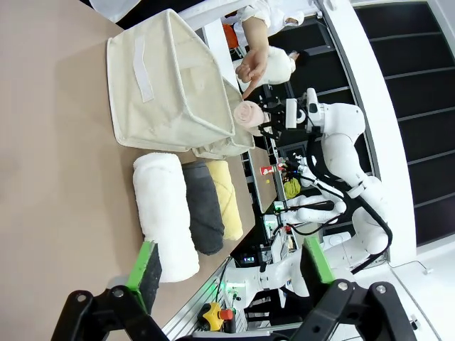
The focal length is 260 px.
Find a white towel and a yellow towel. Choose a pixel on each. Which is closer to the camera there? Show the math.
White towel: pixel (158, 180), depth ≈ 38.7 cm
Yellow towel: pixel (218, 168), depth ≈ 70.2 cm
Comparison: 38.7 < 70.2
Closer to the camera: white towel
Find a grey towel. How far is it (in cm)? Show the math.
Pixel: (206, 225)
Opposite edges: (193, 163), (212, 254)
Size in the image = √((212 − 193)² + (254 − 163)²) = 93 px
Actual size ≈ 20.3 cm
Distance from the camera = focal length × actual size / size in the image = 260 × 20.3 / 93 = 56.8 cm
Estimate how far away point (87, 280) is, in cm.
27.3
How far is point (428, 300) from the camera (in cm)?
226.7
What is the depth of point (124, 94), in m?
0.390
